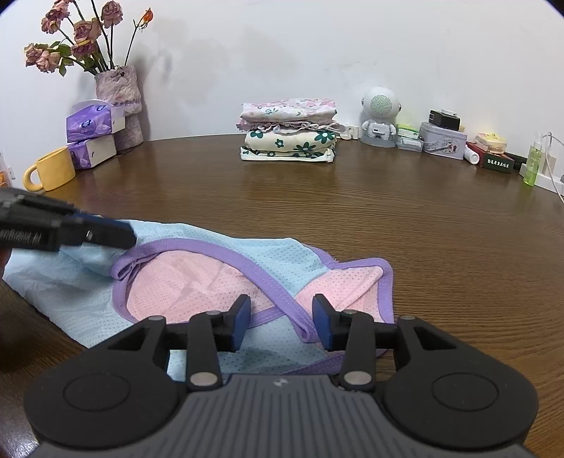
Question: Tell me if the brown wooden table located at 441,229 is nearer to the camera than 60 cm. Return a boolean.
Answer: True

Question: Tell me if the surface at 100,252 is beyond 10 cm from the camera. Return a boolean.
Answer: True

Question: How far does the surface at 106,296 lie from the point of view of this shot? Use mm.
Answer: Roughly 175 mm.

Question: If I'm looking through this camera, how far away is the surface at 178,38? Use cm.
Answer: Its depth is about 51.2 cm.

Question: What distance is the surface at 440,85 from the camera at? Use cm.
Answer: Estimated at 46.4 cm.

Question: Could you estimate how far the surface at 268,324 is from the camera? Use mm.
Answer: I'd estimate 155 mm.

